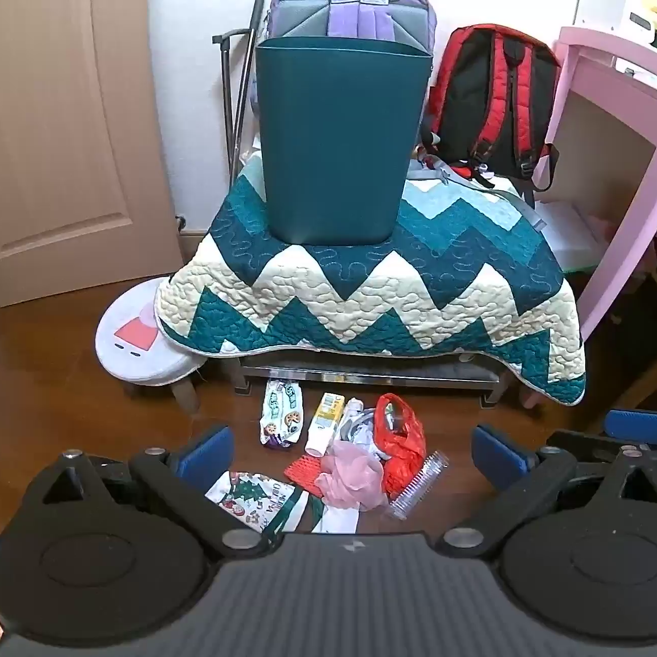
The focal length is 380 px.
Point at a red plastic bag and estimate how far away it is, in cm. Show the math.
Location: (403, 446)
Endpoints: (390, 393), (408, 484)
Span in the image = sqrt((408 - 390)^2 + (484 - 393)^2) = 93 px
True span ≈ 18.3 cm
Depth = focal length * true span / span in the image = 380 * 18.3 / 93 = 74.8 cm
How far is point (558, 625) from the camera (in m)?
0.035
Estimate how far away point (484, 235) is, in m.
0.613
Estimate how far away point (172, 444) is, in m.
0.720
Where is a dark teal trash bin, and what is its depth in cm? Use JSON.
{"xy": [338, 103], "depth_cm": 37.9}
